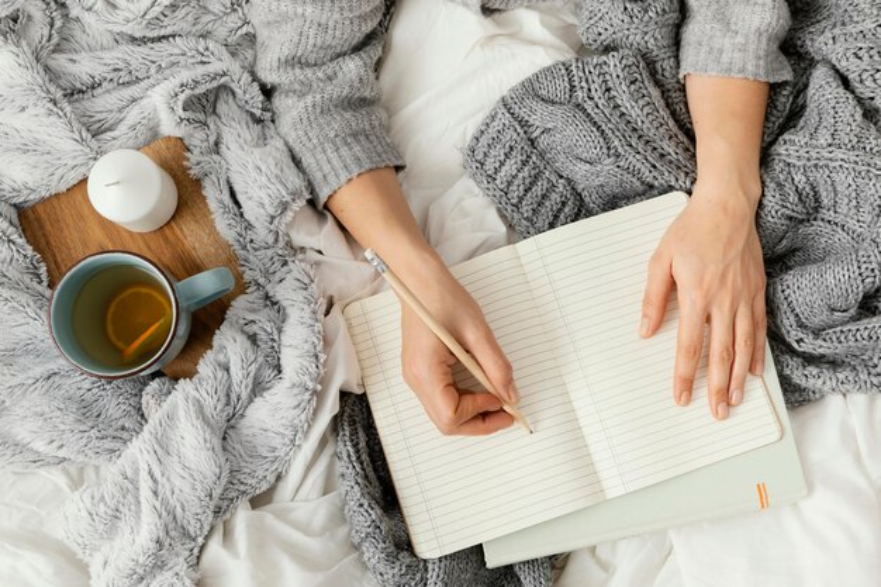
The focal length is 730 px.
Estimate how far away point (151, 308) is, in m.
0.68
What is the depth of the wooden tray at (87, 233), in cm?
78.7
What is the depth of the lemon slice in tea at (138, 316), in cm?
73.6
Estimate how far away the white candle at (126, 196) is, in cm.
72.6
